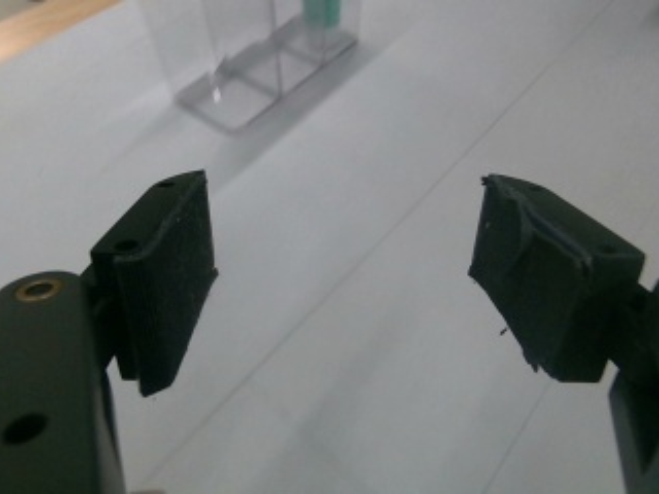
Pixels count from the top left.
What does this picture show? A robot gripper's two black jaws are open above a pale surface, with a clear container near the top edge.
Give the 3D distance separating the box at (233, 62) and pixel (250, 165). approximately 5.4 cm
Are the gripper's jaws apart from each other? Yes, there is a wide gap between the jaws.
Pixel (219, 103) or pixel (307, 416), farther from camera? pixel (219, 103)
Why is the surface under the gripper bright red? The surface isn't red; it is a pale whitish grey.
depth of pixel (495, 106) approximately 26.9 cm
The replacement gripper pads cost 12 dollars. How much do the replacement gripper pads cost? 12 dollars
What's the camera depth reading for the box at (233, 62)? approximately 23.3 cm
